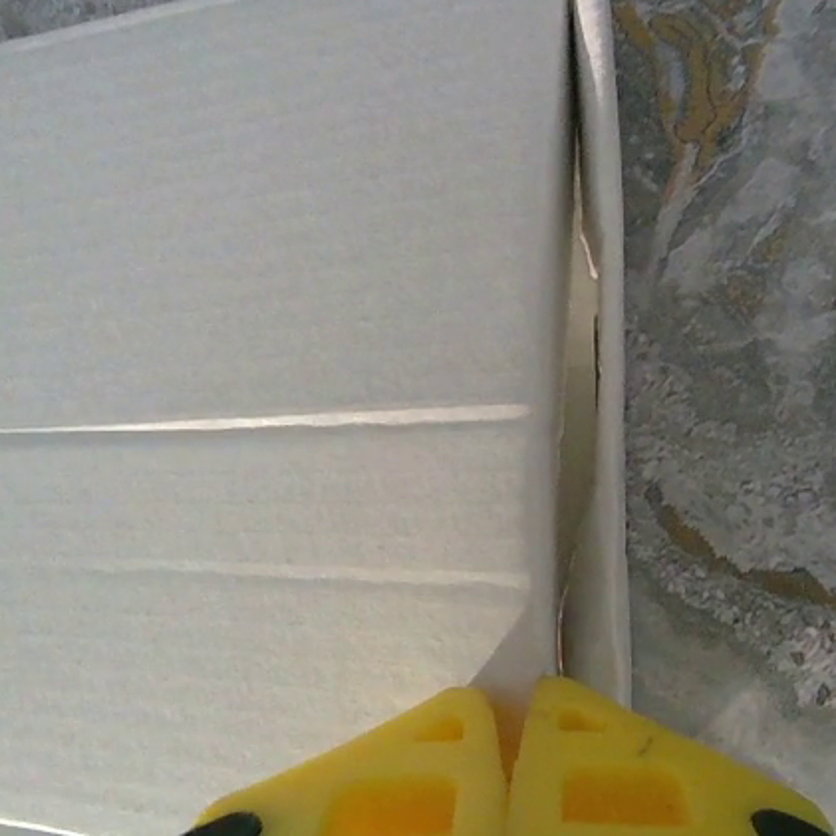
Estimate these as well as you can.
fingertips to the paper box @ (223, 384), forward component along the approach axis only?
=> About 54 millimetres, forward only.
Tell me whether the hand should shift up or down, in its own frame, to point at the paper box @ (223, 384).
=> Go up.
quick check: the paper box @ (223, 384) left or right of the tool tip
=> I'd say left.
